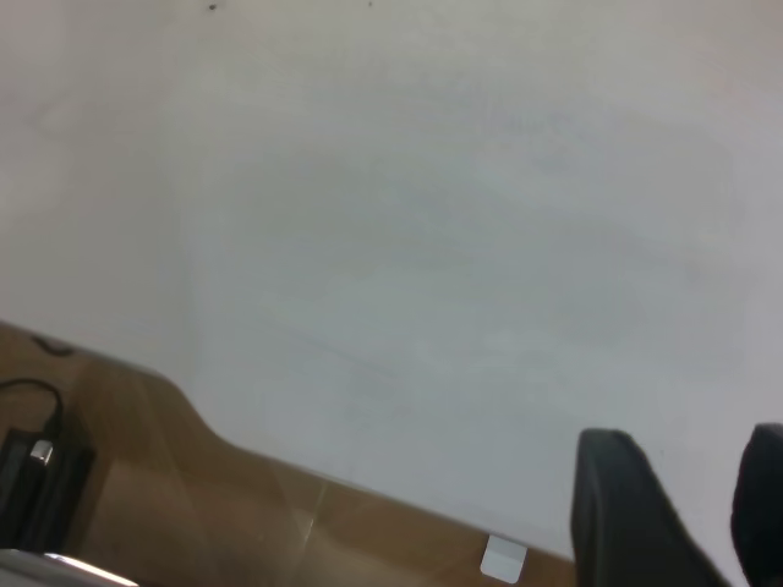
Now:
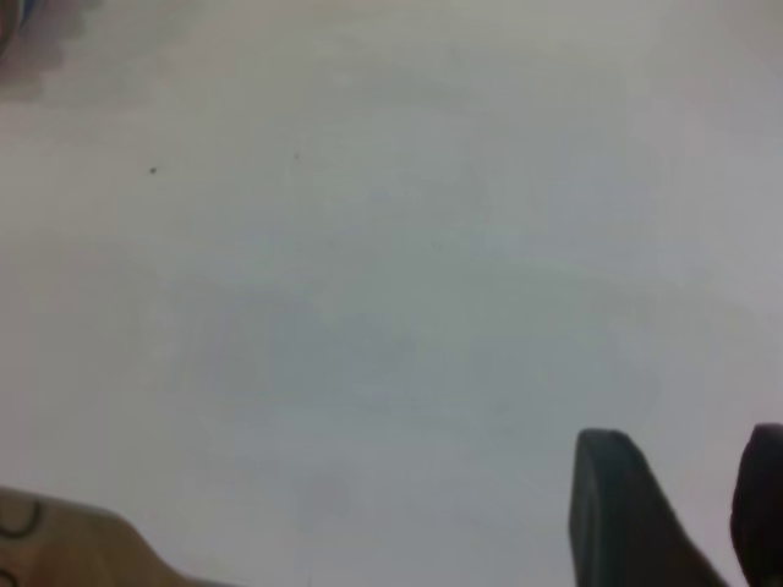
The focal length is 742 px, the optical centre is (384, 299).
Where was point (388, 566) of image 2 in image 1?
[432, 461]
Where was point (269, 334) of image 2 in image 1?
[328, 209]
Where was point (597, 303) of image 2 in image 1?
[688, 209]
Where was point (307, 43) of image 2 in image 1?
out of view
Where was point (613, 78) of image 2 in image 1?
out of view
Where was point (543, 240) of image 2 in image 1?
[638, 130]
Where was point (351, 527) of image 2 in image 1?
[398, 419]
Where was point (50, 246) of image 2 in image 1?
[101, 87]
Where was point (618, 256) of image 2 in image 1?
[719, 156]
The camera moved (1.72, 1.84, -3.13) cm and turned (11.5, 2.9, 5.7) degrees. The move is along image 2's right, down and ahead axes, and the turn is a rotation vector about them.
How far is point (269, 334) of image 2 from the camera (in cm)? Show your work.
Match in image 1: (328, 209)
Lens distortion: small
With the camera's turn undone = (328, 209) rotated by (-11.5, -2.9, -5.7) degrees = (289, 366)
Shift in y = 366 − 334 = 32 px
Pixels from centre = 366 − 299 = 67 px
Depth = (focal length × move down − pixels from centre × move ahead) ÷ shift = (742 × 1.84 − 67 × (-3.13)) ÷ 32 = (1365.28 − (-209.71)) ÷ 32 = 1574.99 ÷ 32 = 49.2 cm
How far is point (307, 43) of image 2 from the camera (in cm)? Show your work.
Match in image 1: out of view, so can't triangulate
Depth by eye ≈ 62.8 cm
